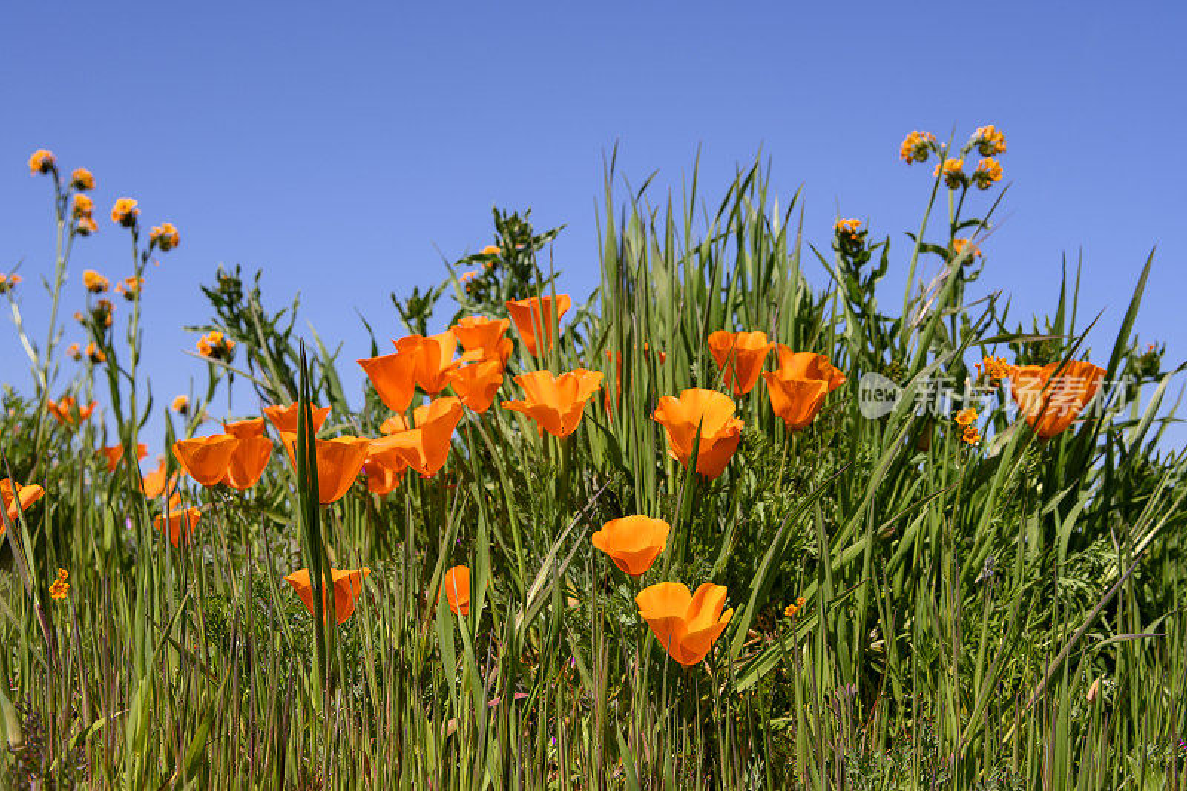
What's the span of the flower cup shape at (555, 398) along its longest direction? No need to be exact.

48 millimetres

Can you tell how far the flower cup shape at (555, 398) is from the camera? No need to be exact.

642 millimetres

